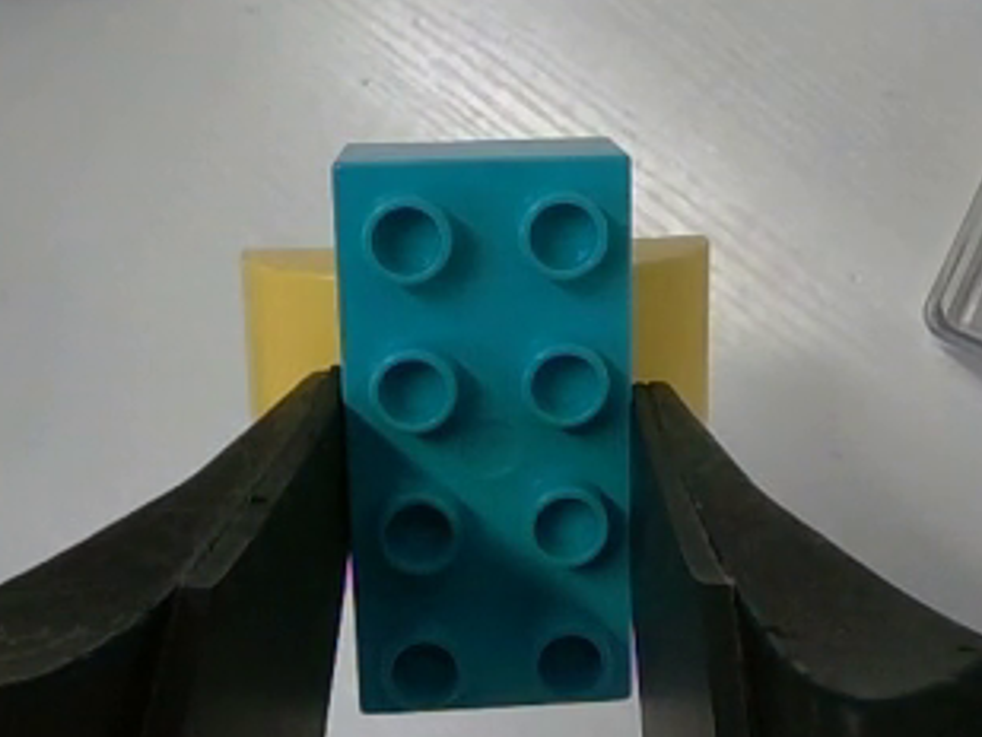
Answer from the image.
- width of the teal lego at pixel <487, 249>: 3.0 cm
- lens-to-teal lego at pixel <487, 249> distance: 13.1 cm
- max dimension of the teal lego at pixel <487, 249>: 6.1 cm
